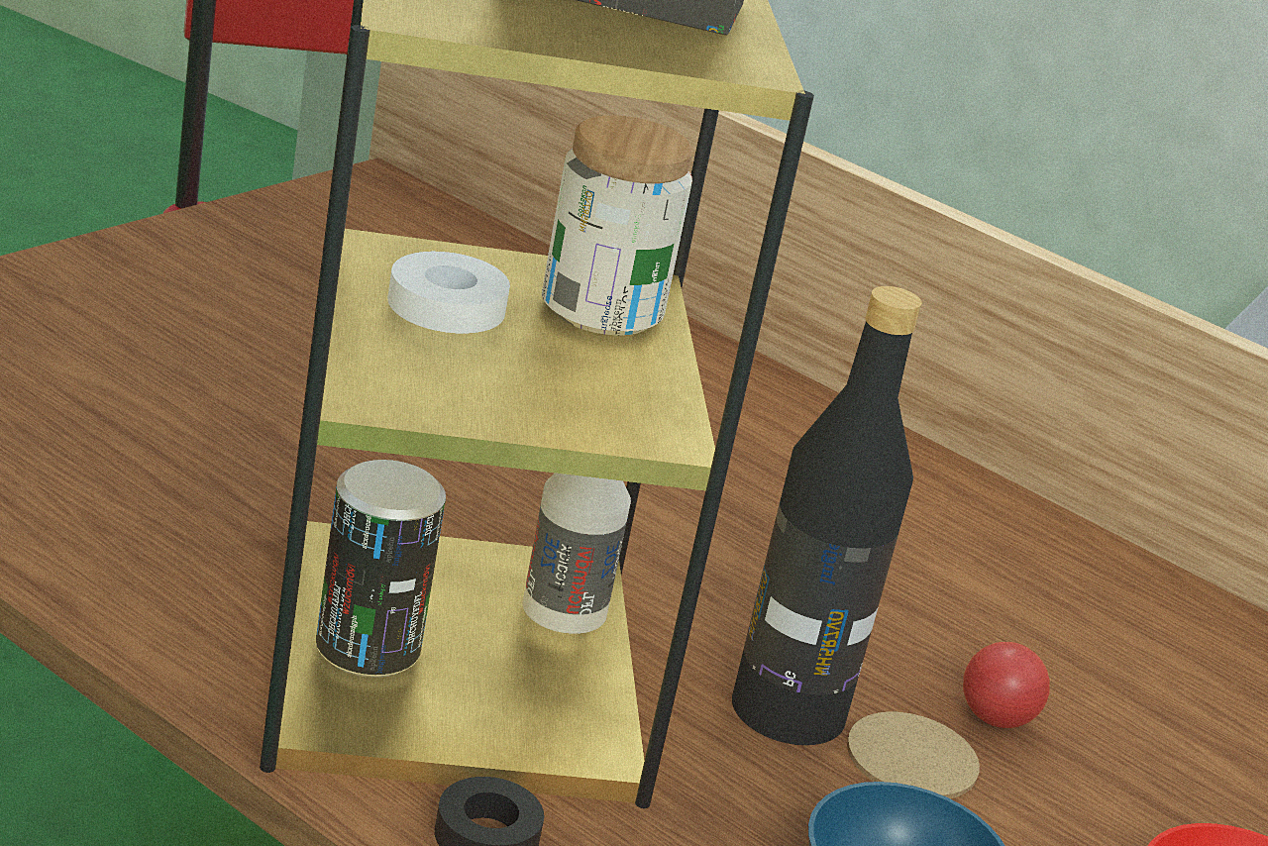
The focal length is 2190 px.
Q: which one is more distant the coaster at pixel [913, 753] or the spot at pixel [406, 58]
Answer in a sentence.
A: In this photo, of the coaster at pixel [913, 753] and the spot at pixel [406, 58], the more distant one is the coaster at pixel [913, 753].
Q: whether the can at pixel [379, 568] is farther from the viewer than the spot at pixel [633, 106]
A: nope
Q: Compare the spot at pixel [859, 541] with the spot at pixel [1180, 24]: which one is closer to the camera? Answer in a sentence.
A: When the spot at pixel [859, 541] and the spot at pixel [1180, 24] are compared by distance to the camera, the closer is the spot at pixel [859, 541].
Q: Which is the far one, the spot at pixel [389, 633] or the spot at pixel [697, 14]? Answer in a sentence.
A: Ranking the spot at pixel [389, 633] and the spot at pixel [697, 14] by depth, the farther comes out as the spot at pixel [389, 633].
Q: Please report the distance between the lens and the spot at pixel [369, 522]. I need it in meters. Answer in a sentence.
A: Measured from the camera, the spot at pixel [369, 522] is 1.30 meters away.
